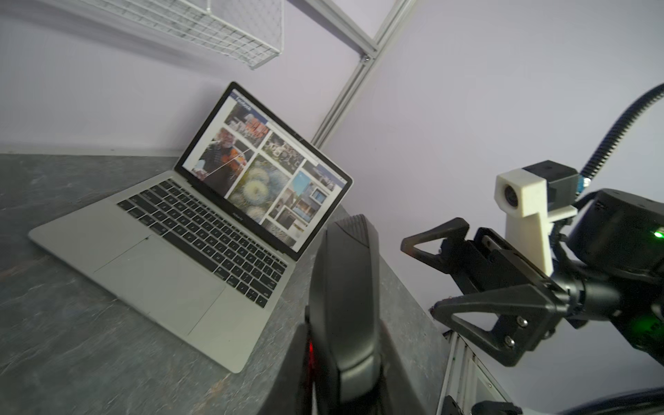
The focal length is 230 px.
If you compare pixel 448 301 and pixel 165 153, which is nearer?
pixel 448 301

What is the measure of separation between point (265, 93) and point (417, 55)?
1.468 ft

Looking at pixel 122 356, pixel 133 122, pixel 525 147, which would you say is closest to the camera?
pixel 122 356

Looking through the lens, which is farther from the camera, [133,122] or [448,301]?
[133,122]

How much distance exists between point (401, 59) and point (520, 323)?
72.9 cm

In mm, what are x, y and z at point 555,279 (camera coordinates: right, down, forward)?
(181, 58, 192)

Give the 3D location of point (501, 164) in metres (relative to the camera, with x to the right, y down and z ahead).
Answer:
(0.419, -0.094, 0.587)

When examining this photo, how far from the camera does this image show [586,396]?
1.827 ft

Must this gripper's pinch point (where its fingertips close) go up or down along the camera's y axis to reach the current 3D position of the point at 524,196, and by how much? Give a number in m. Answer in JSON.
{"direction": "up", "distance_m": 0.056}

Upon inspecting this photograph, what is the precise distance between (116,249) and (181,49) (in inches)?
13.08

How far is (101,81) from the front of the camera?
0.375 m

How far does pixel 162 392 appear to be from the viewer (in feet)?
0.878

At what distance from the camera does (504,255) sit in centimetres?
20.0

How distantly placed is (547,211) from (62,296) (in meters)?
0.494

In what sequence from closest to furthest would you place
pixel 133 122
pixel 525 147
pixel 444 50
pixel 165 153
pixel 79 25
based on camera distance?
pixel 79 25, pixel 133 122, pixel 165 153, pixel 525 147, pixel 444 50

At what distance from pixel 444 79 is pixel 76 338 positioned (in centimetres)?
84.0

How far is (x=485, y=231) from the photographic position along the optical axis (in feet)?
0.779

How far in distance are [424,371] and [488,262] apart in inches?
17.23

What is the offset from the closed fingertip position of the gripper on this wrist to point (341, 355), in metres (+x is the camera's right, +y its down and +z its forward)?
(0.002, -0.015, -0.037)

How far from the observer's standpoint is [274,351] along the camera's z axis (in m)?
0.369

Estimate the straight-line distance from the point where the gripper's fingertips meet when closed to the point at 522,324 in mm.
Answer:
147

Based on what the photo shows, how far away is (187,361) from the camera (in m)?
0.298

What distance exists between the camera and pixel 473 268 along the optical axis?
0.235 m

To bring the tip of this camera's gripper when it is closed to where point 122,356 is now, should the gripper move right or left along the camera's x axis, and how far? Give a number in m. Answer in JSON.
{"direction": "left", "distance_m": 0.244}

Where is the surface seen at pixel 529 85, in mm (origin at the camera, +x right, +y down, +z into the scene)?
(457, -262, 548)

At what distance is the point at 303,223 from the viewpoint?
0.491 metres

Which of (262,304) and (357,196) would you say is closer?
(262,304)
